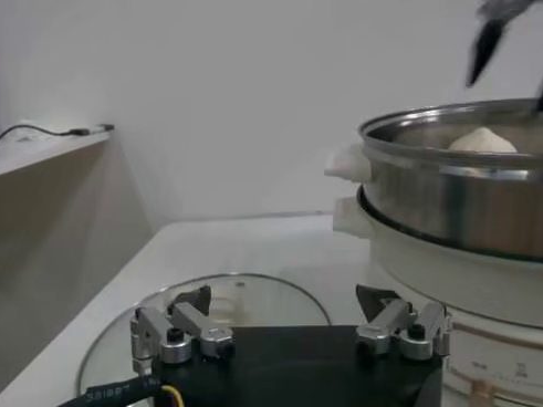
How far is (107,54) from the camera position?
0.690 meters

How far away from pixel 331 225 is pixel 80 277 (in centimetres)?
61.6

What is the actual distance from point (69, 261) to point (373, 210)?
30.66 inches

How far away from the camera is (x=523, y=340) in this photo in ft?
0.868

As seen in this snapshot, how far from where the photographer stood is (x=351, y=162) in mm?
348

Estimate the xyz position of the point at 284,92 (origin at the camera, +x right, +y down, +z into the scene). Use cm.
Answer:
(2.4, -20.5, 67.5)

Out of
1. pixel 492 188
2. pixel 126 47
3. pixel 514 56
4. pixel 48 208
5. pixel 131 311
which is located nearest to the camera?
pixel 492 188

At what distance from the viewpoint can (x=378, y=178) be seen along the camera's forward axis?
32.4 cm

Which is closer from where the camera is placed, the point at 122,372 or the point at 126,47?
the point at 122,372

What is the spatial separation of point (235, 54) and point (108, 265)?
0.554 metres

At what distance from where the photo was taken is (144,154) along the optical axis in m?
0.748

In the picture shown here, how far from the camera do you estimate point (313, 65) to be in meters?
0.654

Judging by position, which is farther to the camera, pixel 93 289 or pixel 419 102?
pixel 93 289

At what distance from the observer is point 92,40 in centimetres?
68.5

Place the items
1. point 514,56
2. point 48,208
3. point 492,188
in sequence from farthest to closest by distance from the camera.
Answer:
point 48,208
point 514,56
point 492,188

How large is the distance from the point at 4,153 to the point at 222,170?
0.369 metres

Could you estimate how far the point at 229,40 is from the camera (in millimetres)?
656

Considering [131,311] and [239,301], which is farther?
[131,311]

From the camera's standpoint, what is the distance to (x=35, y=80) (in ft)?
2.373

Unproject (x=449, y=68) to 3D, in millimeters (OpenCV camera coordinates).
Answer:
(305, -232, 626)

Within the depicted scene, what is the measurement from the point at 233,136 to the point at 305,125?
5.58 inches

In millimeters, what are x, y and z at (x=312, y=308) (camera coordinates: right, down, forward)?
(51, 129, 450)

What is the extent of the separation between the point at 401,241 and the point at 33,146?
613mm
